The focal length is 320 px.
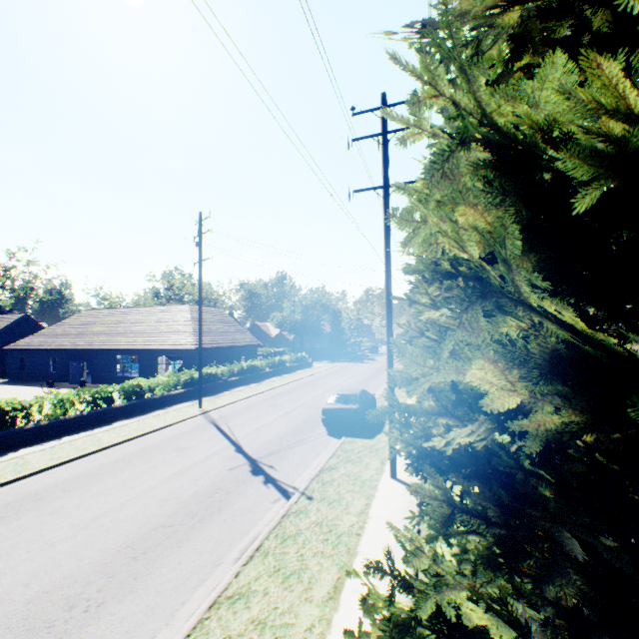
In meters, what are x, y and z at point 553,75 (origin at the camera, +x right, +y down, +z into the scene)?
(0.72, -0.75, 0.98)

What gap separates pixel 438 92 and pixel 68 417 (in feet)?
61.9

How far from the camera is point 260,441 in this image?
525 inches

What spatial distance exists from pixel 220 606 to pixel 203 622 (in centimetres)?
33

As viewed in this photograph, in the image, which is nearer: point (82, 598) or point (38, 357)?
point (82, 598)

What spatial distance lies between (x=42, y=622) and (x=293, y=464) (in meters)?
6.88

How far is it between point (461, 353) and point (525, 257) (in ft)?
1.96

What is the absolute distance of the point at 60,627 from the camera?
193 inches

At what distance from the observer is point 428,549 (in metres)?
6.41

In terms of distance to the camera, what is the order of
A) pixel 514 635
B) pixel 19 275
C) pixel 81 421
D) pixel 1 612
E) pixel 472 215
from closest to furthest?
pixel 472 215 < pixel 514 635 < pixel 1 612 < pixel 81 421 < pixel 19 275

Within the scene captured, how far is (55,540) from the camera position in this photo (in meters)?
7.02

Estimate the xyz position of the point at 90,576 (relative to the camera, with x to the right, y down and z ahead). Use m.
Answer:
(-4.26, 4.78, 5.95)

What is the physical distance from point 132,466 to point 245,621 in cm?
810

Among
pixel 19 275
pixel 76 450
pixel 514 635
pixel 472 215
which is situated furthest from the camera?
pixel 19 275

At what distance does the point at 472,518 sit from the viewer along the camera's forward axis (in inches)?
68.2

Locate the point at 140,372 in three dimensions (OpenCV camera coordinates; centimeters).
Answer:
(-1624, 484, 2895)

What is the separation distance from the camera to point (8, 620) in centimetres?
504

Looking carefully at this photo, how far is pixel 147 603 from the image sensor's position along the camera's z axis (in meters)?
5.34

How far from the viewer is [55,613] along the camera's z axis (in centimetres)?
516

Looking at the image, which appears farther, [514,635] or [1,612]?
[1,612]

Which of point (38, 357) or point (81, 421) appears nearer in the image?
point (81, 421)

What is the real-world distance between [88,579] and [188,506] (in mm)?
2597

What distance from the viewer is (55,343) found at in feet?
109
